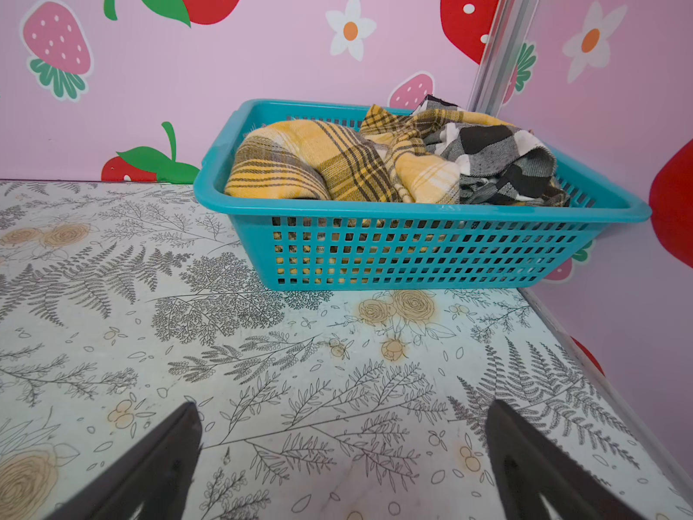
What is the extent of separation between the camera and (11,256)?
28.3cm

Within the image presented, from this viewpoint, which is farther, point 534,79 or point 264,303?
point 534,79

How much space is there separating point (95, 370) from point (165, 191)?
26.9cm

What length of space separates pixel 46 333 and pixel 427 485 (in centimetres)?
29.5

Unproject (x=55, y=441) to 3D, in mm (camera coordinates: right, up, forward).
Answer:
(-174, -101, 174)

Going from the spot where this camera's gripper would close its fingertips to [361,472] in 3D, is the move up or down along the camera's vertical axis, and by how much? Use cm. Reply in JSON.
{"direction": "down", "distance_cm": 7.1}

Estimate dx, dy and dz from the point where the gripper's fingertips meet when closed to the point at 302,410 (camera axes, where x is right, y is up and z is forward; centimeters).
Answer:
(-2.8, -4.8, 10.7)

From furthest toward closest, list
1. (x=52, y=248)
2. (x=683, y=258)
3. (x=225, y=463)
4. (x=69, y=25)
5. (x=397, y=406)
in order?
(x=69, y=25), (x=52, y=248), (x=683, y=258), (x=397, y=406), (x=225, y=463)

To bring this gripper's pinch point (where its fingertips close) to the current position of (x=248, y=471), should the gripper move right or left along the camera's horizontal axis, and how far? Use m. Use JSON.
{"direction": "left", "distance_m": 0.055}

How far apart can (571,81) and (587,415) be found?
323 mm

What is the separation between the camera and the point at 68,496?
0.156 meters

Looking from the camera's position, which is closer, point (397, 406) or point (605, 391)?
point (397, 406)

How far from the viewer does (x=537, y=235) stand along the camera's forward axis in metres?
0.245

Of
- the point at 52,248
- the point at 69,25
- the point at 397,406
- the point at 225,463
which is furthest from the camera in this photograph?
the point at 69,25

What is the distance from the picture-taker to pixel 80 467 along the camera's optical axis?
16.6 cm

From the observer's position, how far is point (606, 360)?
0.274 meters

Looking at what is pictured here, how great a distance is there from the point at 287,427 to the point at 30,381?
17.8 cm

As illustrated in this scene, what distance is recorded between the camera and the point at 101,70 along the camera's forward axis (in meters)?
0.369

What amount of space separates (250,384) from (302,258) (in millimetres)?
97

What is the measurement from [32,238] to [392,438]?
402 mm

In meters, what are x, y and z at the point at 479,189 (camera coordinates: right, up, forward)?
(0.113, 0.057, 0.249)

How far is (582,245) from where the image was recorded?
26.2 centimetres

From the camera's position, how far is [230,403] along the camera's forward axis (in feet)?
0.657

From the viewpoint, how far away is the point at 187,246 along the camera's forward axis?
0.321 m

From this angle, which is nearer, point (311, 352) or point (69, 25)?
point (311, 352)

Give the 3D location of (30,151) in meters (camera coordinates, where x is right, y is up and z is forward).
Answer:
(-0.455, 0.147, 0.411)

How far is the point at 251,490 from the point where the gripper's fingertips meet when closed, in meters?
0.115
